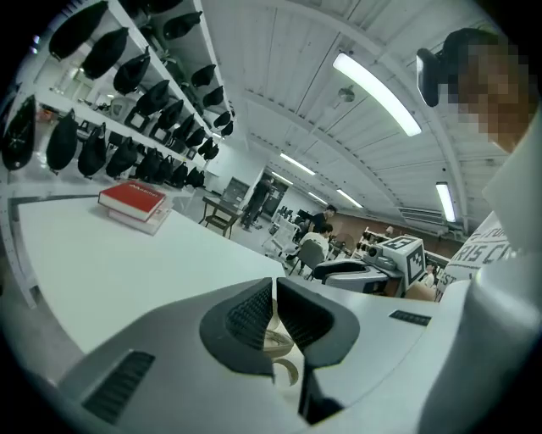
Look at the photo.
**Question:** How much distance separates the camera from the point at (287,136) in feet? Return JSON.
**Answer:** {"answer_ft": 10.3}

**Question:** How much distance separates the camera from the point at (330,197) in feet? Return JSON.
**Answer:** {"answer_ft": 13.9}

**Question:** How much distance separates the camera from the point at (348,129) in feet? Return JSON.
**Answer:** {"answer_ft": 6.0}

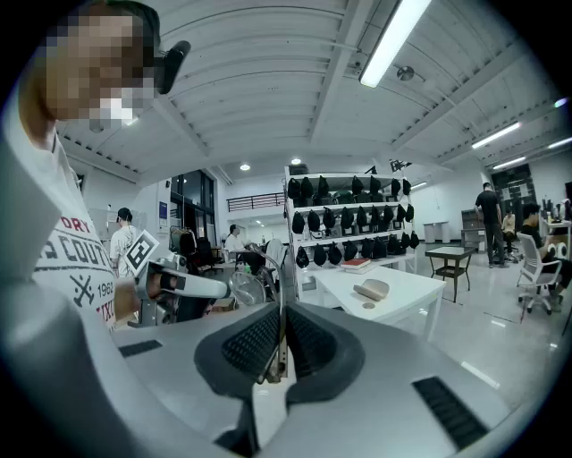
**Question:** How much distance separates the camera from the point at (254,202) in feet? Return JSON.
**Answer:** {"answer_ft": 20.8}

**Question:** How much distance separates the camera from the point at (217,331) in feet? Return JSON.
**Answer:** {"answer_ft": 0.2}

**Question:** How much distance separates the camera from the point at (276,144) in feet? Return JSON.
**Answer:** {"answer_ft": 6.8}

